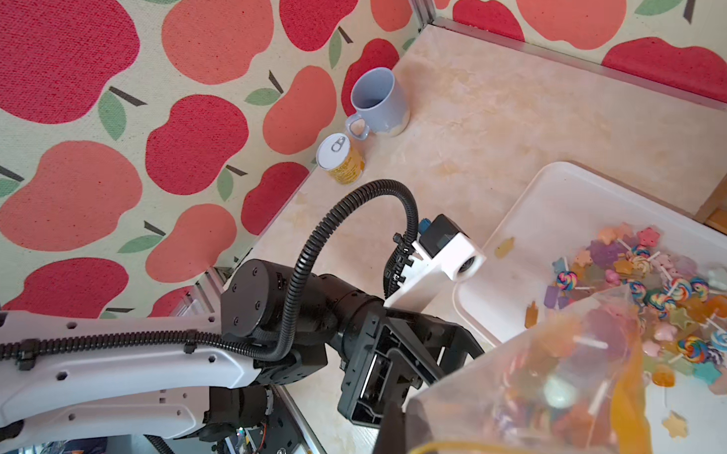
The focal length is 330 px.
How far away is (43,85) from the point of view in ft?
1.578

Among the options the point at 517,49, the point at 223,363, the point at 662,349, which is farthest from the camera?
the point at 517,49

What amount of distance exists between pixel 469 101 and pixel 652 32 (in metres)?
0.279

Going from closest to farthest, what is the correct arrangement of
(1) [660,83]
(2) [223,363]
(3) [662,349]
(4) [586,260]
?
(2) [223,363] → (3) [662,349] → (4) [586,260] → (1) [660,83]

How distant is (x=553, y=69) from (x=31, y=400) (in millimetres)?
724

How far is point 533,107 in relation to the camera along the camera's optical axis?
0.542 meters

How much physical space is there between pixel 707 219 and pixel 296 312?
1.563ft

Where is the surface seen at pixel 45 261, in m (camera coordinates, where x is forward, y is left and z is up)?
(0.588, 0.496, -0.052)

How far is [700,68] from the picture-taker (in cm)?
41.6

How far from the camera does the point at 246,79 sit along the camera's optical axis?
24.58 inches

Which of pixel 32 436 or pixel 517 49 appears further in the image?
pixel 517 49

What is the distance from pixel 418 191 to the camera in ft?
1.942

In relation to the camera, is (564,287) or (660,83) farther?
(660,83)

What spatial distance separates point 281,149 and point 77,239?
36.6 cm

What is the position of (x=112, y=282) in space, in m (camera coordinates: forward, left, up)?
(0.667, 0.454, -0.095)

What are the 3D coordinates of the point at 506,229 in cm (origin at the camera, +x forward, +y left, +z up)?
(48.7, -22.2, -0.3)

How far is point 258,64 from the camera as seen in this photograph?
623 mm

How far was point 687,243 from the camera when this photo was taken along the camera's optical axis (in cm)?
37.2

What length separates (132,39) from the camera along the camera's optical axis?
0.506m

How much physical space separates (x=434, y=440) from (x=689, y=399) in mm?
438

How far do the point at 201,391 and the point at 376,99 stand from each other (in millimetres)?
523

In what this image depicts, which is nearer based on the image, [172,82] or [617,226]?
[617,226]

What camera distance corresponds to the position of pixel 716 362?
0.321m
